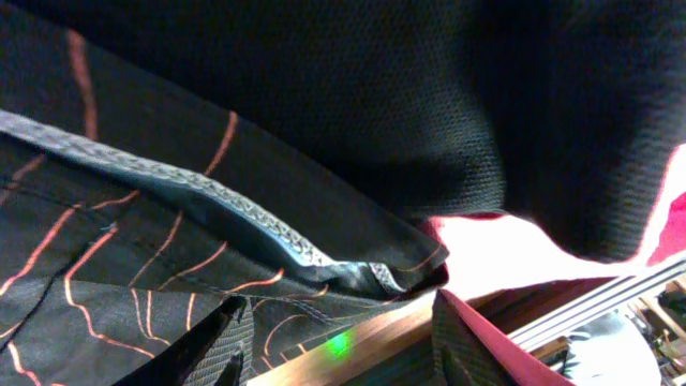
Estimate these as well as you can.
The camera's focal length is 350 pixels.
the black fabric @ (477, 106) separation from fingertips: 0.066 m.
